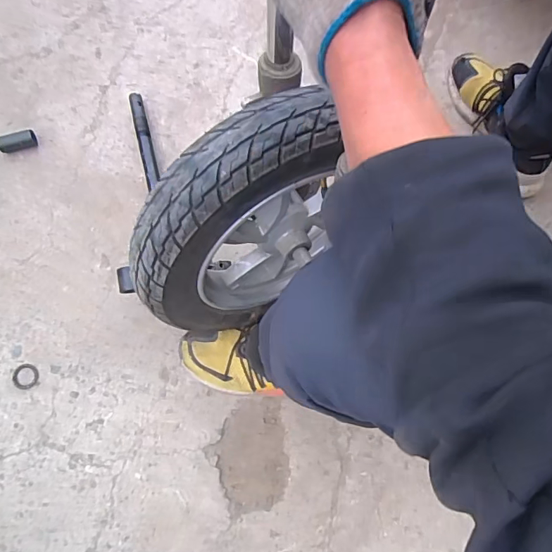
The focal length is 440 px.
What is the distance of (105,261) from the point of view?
77.4 centimetres

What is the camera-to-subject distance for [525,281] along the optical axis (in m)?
0.198

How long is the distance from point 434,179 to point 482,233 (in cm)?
3.3

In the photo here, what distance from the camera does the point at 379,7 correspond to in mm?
217

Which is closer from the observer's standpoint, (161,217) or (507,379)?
(507,379)

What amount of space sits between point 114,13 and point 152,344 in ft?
2.214

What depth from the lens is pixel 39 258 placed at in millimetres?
776

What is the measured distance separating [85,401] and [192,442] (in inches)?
7.23

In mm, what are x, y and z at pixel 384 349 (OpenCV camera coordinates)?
(54, 36, 219)

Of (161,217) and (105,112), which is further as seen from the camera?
(105,112)

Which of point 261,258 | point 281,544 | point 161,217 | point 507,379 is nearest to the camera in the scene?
point 507,379

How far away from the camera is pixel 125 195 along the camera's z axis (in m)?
0.807

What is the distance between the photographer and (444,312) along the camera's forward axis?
0.635ft

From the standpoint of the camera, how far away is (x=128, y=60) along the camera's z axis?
2.860 ft

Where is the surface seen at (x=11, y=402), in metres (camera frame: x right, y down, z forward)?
(-0.421, 0.201, 0.714)

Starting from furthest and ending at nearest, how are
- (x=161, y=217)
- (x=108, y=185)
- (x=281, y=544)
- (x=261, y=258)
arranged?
1. (x=108, y=185)
2. (x=281, y=544)
3. (x=261, y=258)
4. (x=161, y=217)

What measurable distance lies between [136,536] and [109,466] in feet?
0.361

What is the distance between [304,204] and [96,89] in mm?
549

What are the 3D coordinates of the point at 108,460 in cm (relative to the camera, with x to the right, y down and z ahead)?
(-26.0, 28.6, 69.4)

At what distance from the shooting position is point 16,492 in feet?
2.237

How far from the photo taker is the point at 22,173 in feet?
2.648

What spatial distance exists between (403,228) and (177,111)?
0.741 m
